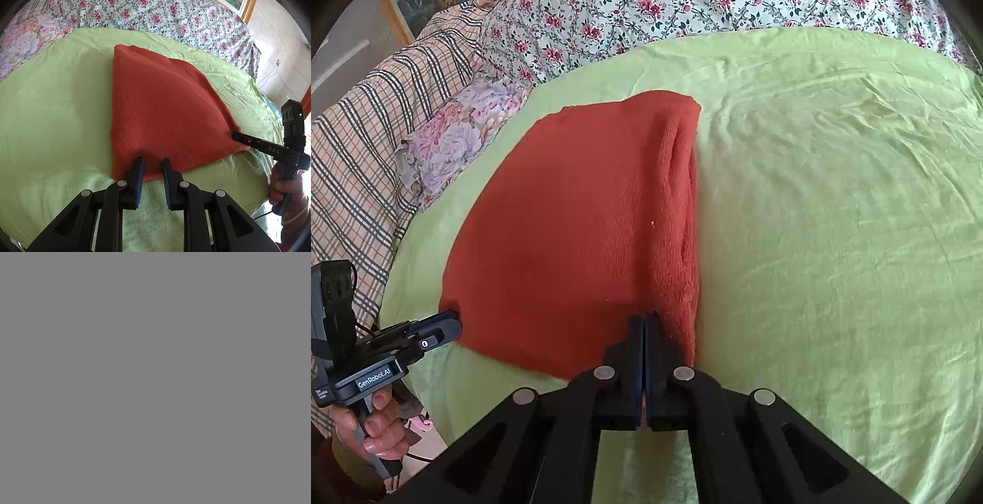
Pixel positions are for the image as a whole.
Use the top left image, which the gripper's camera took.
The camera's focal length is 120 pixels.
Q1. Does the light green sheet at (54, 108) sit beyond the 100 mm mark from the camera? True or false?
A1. true

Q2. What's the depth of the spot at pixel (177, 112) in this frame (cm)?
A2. roughly 17 cm

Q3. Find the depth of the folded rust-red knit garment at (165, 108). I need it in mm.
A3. roughly 166 mm

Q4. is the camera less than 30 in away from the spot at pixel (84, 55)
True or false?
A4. true

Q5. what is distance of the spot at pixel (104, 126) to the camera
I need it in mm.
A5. roughly 149 mm

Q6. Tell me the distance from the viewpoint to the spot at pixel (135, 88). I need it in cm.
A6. roughly 17 cm

